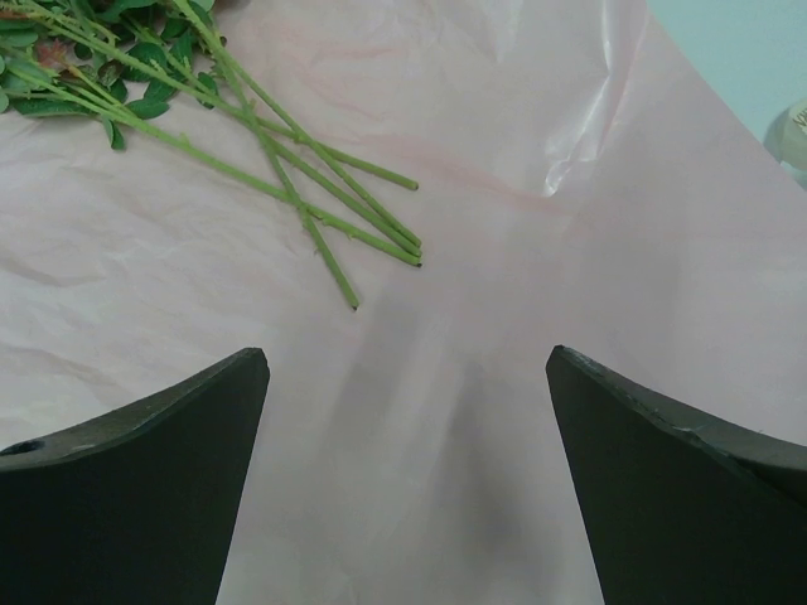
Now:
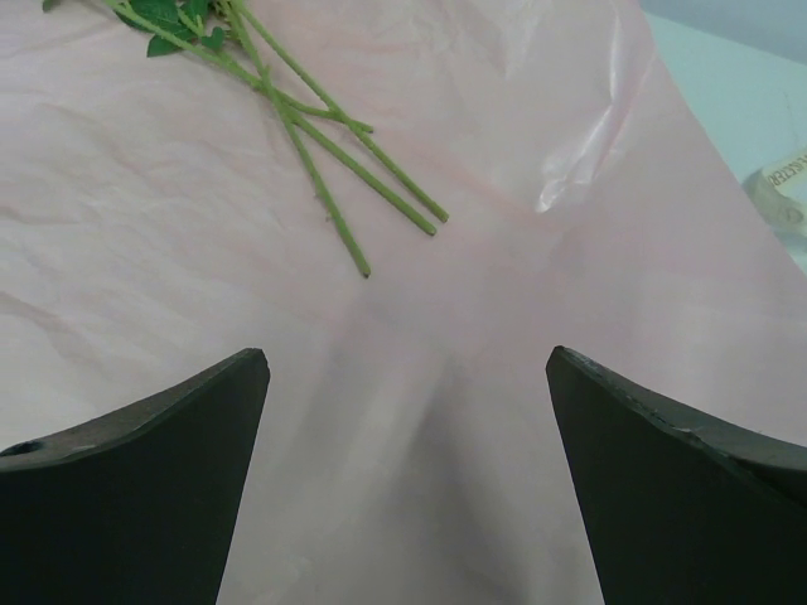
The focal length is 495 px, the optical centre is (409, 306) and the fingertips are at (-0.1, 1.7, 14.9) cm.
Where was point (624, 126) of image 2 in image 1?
[625, 95]
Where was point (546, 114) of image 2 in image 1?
[542, 94]
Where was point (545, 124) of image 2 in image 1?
[542, 105]
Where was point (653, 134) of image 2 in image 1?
[657, 98]
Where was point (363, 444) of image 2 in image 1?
[390, 456]
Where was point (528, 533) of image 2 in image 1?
[563, 528]
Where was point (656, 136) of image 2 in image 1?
[660, 100]
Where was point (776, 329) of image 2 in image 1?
out of view
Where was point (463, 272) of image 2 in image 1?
[474, 272]
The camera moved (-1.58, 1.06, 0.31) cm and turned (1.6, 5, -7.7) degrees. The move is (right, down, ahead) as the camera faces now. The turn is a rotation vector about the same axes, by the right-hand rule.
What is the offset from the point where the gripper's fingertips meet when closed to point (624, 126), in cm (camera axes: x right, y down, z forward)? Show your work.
Match in image 1: (625, 95)
Lens distortion: small
With the camera's turn undone = (625, 95) rotated by (-1.6, -5, 7.7) degrees = (597, 145)
Parallax in x = 597 - 624 = -27 px
Pixels from centre = 597 - 409 = 188 px
Depth = (focal length * move right - pixels from centre * move ahead) / parallax = (495 * (-1.58) - 188 * 0.31) / (-27) = (-782.1 - 58.28) / (-27) = -840.38 / (-27) = 31.1 cm
Right of the camera ~ 13.7 cm
Down from the camera ~ -11.4 cm
Offset = (right, down, depth) - fingertips = (13.7, -11.4, 31.1) - (-0.1, 1.7, 14.9) = (13.8, -13.1, 16.2) cm
Between the fingers? no
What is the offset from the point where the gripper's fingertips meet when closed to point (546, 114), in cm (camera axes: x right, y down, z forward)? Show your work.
Match in image 1: (542, 94)
Lens distortion: small
With the camera's turn undone = (542, 94) rotated by (-1.6, -5, 7.7) degrees = (521, 131)
Parallax in x = 521 - 546 = -25 px
Pixels from centre = 521 - 409 = 112 px
Depth = (focal length * move right - pixels from centre * move ahead) / parallax = (495 * (-1.58) - 112 * 0.31) / (-25) = (-782.1 - 34.72) / (-25) = -816.82 / (-25) = 32.7 cm
Right of the camera = (x - centre x) * depth / focal length = (546 - 409) * 32.7 / 495 = 9.1 cm
Down from the camera = (y - centre y) * depth / focal length = (114 - 306) * 32.7 / 495 = -12.7 cm
Offset = (right, down, depth) - fingertips = (9.1, -12.7, 32.7) - (-0.1, 1.7, 14.9) = (9.2, -14.4, 17.8) cm
Between the fingers? no
